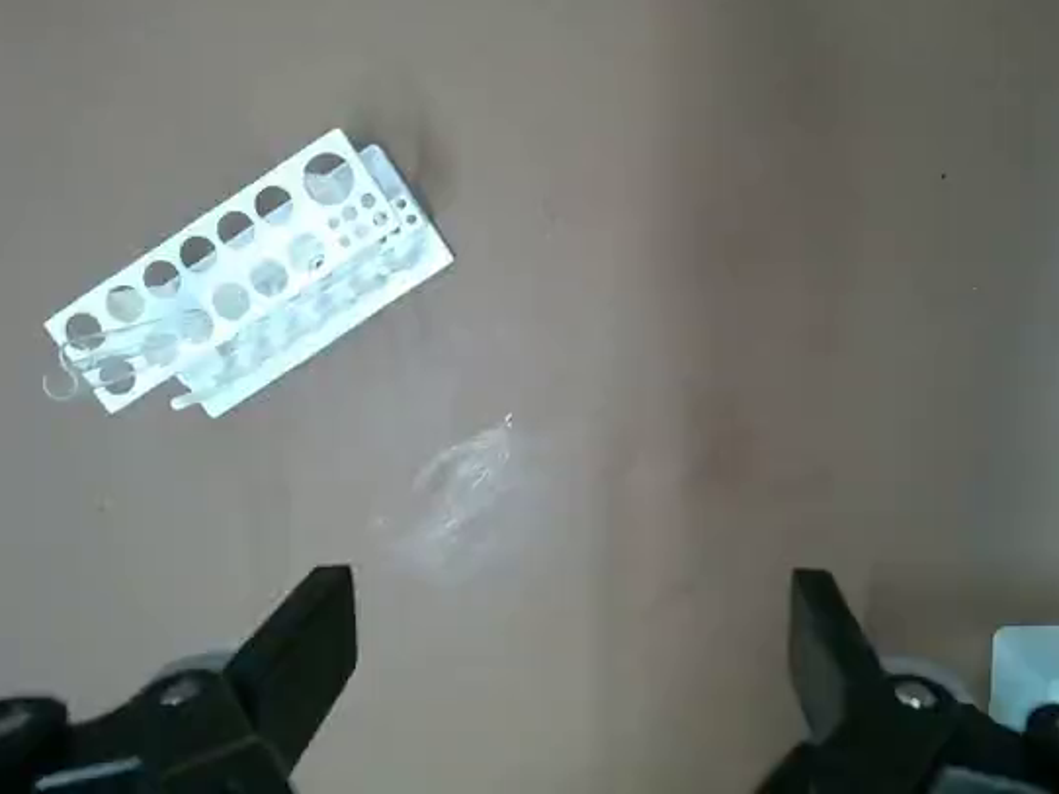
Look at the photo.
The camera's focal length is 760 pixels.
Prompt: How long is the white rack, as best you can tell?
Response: Approx. 0.241 m.

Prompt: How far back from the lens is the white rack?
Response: Approx. 0.463 m.

